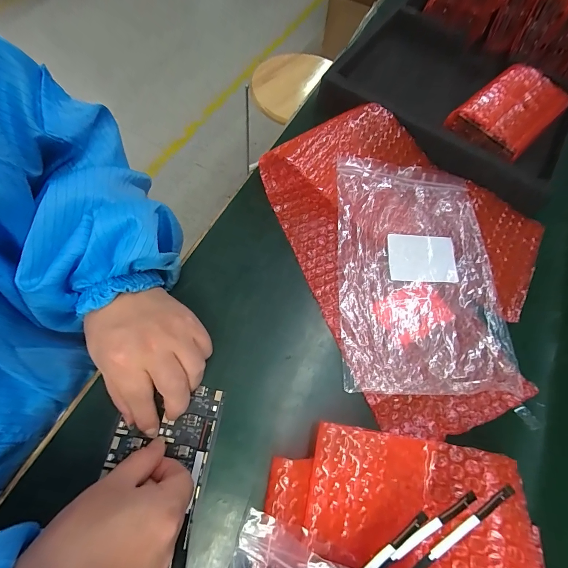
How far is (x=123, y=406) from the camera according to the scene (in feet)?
0.735

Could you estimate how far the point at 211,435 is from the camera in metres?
0.238

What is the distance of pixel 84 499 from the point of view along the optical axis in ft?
0.563

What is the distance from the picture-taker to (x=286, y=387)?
0.849 feet

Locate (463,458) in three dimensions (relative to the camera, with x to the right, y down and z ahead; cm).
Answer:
(13.2, 12.8, 22.0)

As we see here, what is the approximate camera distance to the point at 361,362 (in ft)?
0.870

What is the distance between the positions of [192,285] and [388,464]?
0.708 ft

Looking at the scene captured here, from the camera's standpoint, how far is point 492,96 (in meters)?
0.356

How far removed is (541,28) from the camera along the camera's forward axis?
1.347 ft

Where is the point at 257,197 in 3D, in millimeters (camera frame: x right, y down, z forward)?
(-29, -94, 333)

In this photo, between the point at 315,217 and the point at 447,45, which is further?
the point at 447,45

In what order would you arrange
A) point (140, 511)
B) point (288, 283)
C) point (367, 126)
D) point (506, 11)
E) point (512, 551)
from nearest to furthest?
point (140, 511), point (512, 551), point (288, 283), point (367, 126), point (506, 11)

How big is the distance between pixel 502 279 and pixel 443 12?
0.426m

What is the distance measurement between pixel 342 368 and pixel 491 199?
0.269 meters

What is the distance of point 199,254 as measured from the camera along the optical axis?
30.5 cm

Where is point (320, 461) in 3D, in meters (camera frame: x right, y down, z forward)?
(0.026, 0.126, 0.213)

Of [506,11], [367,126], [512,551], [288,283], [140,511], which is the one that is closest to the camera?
[140,511]

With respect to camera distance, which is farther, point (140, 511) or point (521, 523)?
point (521, 523)

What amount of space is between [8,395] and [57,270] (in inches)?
3.43

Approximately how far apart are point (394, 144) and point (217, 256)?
9.26 inches

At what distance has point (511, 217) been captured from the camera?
344mm

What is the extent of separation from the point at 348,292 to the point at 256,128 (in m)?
1.093

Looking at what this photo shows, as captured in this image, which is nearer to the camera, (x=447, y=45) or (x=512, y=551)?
(x=512, y=551)
